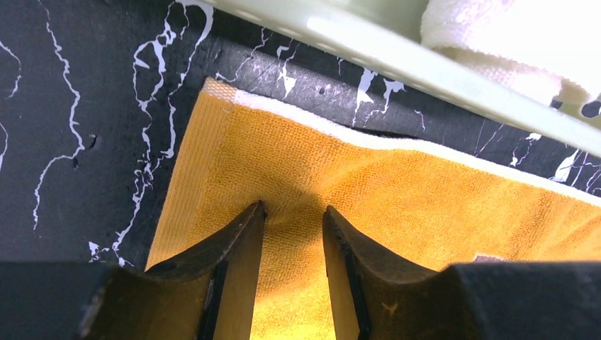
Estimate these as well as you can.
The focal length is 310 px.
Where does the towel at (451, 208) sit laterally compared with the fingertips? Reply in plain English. Measured left/right from the fingertips, the towel at (451, 208) sits 9.4 centimetres to the right.
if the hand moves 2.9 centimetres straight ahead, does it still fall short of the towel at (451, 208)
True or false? False.
